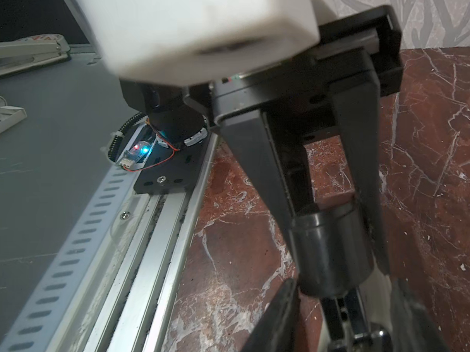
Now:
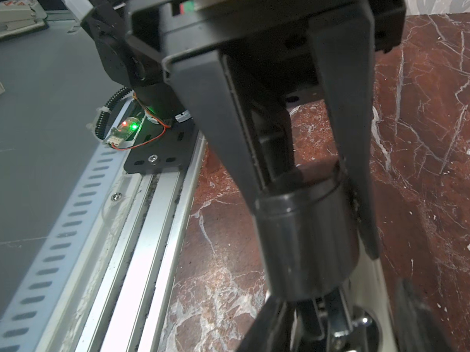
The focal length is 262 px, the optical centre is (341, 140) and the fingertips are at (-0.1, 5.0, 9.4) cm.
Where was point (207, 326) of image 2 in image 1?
[206, 342]
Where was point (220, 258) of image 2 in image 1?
[221, 275]
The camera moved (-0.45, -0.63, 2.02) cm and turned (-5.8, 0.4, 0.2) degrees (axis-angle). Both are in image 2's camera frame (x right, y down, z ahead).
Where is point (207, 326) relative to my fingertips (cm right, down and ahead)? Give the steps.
Match in image 1: (206, 342)
Lens distortion: small
With the camera's turn undone = (206, 342) rotated by (5.8, -0.4, -0.2) degrees = (214, 304)
Disparity in y = 304 - 326 = -22 px
Pixels from centre = 304 - 140 = 164 px
Depth = (focal length * move down - pixels from centre * move ahead) / disparity = (262 * (-0.63) - 164 * 2.02) / (-22) = (-165.06 - 331.28) / (-22) = -496.34 / (-22) = 22.6 cm
Right of the camera ~ -11.6 cm
Down from the camera ~ 15.1 cm
Offset = (right, down, depth) - fingertips = (-11.6, 15.1, 22.6) - (-0.1, 5.0, 9.4) = (-11.5, 10.1, 13.2) cm
Would closing now pinch that exact spot? no
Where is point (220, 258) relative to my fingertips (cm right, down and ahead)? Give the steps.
Match in image 1: (221, 275)
Lens distortion: small, but non-square pixels can throw off triangulation
Depth ~ 25.5 cm
Right of the camera ~ -11.7 cm
Down from the camera ~ 10.8 cm
Offset = (right, down, depth) - fingertips = (-11.7, 10.8, 25.5) - (-0.1, 5.0, 9.4) = (-11.6, 5.8, 16.1) cm
Would closing now pinch that exact spot? no
